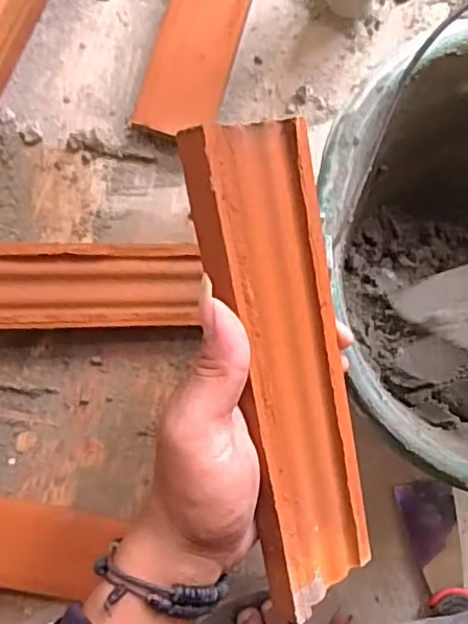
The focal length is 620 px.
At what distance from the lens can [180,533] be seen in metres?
0.253

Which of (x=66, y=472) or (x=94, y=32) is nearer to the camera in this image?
(x=66, y=472)

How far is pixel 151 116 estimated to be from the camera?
20.04 inches

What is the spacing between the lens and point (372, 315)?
46.3 centimetres

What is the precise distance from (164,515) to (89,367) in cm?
25.1

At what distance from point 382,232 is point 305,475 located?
0.785 feet

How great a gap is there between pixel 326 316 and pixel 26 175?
315 mm

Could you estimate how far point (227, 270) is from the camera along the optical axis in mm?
259

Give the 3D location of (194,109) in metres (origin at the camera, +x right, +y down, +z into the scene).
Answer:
(-0.026, -0.153, 0.511)

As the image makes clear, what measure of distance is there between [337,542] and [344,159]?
0.671 feet

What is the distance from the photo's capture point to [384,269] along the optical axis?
469 millimetres

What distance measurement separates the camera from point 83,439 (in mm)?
486

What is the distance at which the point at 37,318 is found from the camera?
0.472 m

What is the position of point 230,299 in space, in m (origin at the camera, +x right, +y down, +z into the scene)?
(0.000, -0.004, 0.261)

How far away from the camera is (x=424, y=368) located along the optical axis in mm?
449

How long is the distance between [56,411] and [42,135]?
0.213 m

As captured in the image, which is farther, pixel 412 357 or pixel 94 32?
pixel 94 32

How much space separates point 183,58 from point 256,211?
0.943 feet

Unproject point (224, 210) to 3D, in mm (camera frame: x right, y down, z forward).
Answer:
(-2, -39, 256)

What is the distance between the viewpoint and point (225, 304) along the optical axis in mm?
257
